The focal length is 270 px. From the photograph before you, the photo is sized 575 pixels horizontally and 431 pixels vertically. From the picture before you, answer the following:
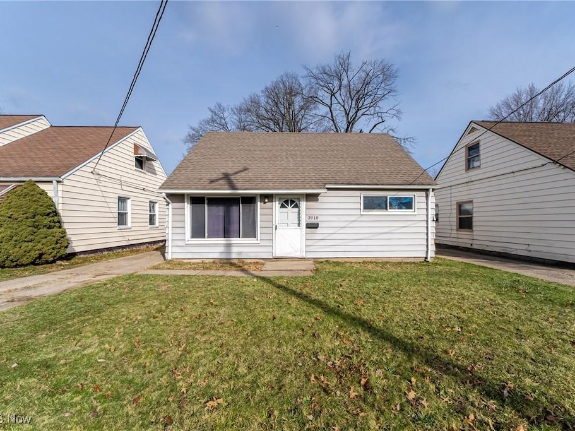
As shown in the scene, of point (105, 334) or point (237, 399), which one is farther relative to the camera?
point (105, 334)

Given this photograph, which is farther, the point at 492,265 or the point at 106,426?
the point at 492,265

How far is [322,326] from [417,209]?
23.1 ft

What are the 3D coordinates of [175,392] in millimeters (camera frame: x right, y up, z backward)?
(-1029, -1633, -2555)

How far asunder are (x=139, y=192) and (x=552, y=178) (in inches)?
691

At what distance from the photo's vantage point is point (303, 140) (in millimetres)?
12423

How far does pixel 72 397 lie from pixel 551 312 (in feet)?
21.1

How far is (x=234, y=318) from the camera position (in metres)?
4.17

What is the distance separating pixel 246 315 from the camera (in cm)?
432

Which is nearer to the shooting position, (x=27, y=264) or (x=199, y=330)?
(x=199, y=330)

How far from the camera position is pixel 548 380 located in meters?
2.56

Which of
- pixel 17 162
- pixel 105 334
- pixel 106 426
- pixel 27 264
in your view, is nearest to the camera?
pixel 106 426

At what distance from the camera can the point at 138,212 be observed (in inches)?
566

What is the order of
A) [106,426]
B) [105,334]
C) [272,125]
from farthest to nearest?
[272,125], [105,334], [106,426]

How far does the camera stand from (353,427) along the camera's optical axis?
210 cm

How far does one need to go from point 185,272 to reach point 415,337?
5978 millimetres

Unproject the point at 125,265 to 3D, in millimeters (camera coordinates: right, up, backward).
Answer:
(-5172, -1613, -8949)

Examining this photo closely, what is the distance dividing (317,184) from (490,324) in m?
6.21

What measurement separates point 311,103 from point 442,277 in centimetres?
2329

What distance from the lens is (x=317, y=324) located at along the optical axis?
3935mm

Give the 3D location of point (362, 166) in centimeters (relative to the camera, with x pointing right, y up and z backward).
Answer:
(286, 187, -1018)

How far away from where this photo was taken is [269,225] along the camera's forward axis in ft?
30.5

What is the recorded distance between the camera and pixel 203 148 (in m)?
11.5
